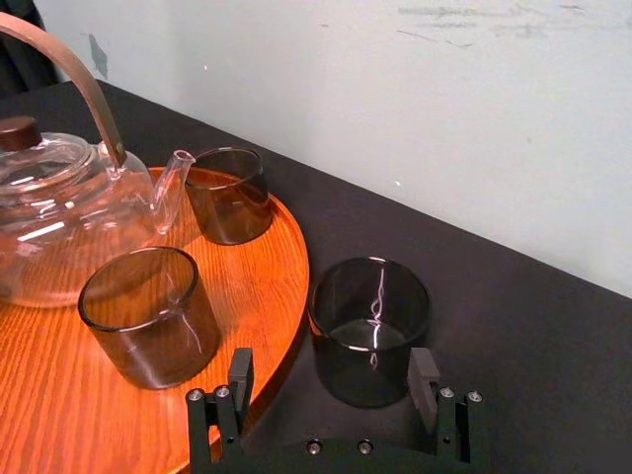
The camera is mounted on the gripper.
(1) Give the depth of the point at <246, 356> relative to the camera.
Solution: Depth: 167 millimeters.
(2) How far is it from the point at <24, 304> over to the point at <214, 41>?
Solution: Best guess: 352 millimeters.
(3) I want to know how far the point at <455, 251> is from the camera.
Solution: 326 millimeters, roughly.
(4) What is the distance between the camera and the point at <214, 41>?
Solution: Depth: 463 millimeters.
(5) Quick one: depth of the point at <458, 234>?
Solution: I'd say 344 millimeters.
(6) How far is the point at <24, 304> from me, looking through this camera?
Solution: Approximately 273 millimeters.
